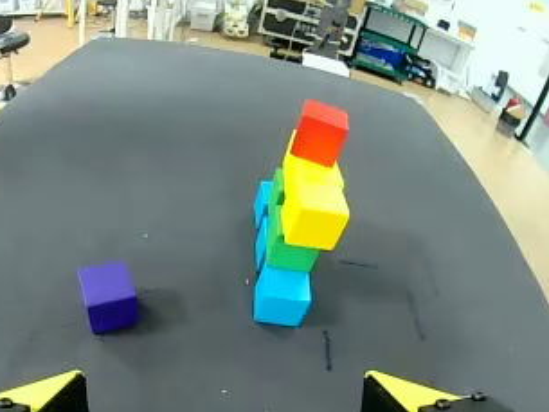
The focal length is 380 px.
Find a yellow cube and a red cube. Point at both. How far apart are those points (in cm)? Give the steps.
Yellow cube: at (317, 213), depth ≈ 20.5 cm
Red cube: at (321, 135), depth ≈ 22.6 cm
Offset across the image ≈ 5.1 cm
Depth offset = 22.6 - 20.5 = 2.1 cm
Straight-line distance = sqrt(offset across the image^2 + depth offset^2) = sqrt(5.1^2 + 2.1^2) = 5.5 cm
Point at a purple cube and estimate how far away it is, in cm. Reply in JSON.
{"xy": [108, 292], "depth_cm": 21.0}
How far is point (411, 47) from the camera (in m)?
3.460
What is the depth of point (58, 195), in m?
0.303
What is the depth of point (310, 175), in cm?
22.6
